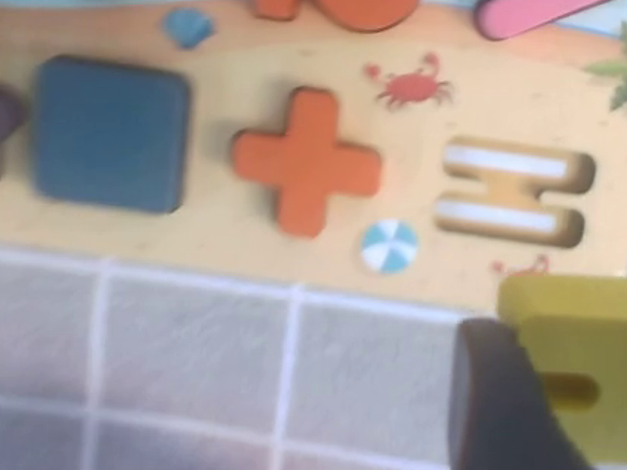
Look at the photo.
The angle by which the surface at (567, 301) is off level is 89°.
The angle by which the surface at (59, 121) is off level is 1°.
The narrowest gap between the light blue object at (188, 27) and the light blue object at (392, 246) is 6 centimeters.
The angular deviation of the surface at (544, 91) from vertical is 89°.
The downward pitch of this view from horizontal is 76°.
